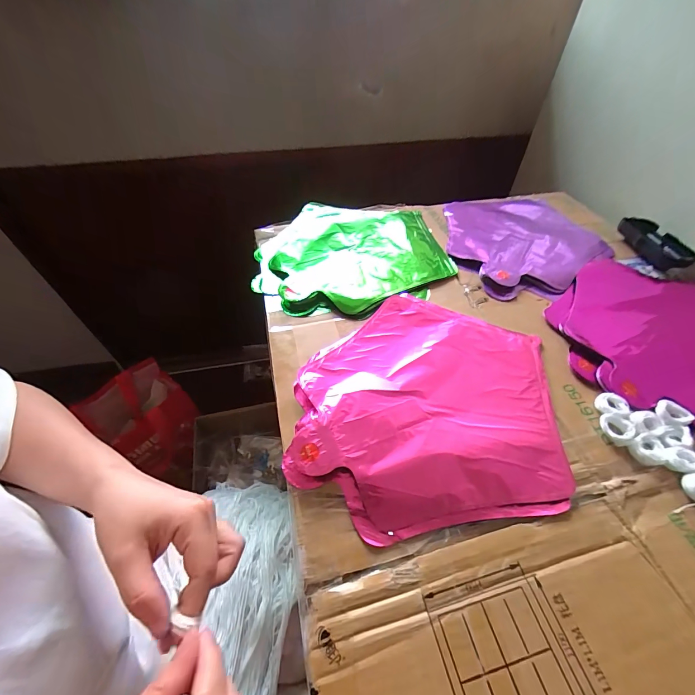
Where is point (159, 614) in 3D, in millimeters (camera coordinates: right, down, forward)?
(-114, 162, 199)

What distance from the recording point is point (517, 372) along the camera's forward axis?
0.33 metres

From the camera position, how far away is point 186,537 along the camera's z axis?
215 millimetres

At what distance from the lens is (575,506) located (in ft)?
0.84

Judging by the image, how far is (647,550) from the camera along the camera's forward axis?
237mm

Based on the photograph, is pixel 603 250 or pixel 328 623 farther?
pixel 603 250

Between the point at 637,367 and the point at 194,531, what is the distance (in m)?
0.43

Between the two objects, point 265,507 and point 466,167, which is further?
point 466,167

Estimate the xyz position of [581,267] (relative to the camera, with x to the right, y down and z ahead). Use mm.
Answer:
(326, -111, 454)

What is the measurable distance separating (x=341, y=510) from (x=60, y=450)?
23.0 cm

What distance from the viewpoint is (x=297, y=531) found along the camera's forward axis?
0.811ft

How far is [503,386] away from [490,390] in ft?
0.05

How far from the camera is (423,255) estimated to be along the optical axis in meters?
0.46

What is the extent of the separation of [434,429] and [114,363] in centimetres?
136.1

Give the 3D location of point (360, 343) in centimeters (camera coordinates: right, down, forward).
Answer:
(1.4, -0.5, 35.1)

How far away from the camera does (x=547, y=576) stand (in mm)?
227

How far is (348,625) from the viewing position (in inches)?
8.44

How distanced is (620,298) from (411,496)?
0.38 metres

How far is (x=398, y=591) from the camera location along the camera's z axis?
224mm

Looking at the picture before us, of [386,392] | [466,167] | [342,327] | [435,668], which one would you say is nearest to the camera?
[435,668]

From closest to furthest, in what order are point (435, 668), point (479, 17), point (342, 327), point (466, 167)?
1. point (435, 668)
2. point (342, 327)
3. point (479, 17)
4. point (466, 167)

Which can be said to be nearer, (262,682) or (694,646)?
(694,646)

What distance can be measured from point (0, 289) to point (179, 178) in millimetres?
730
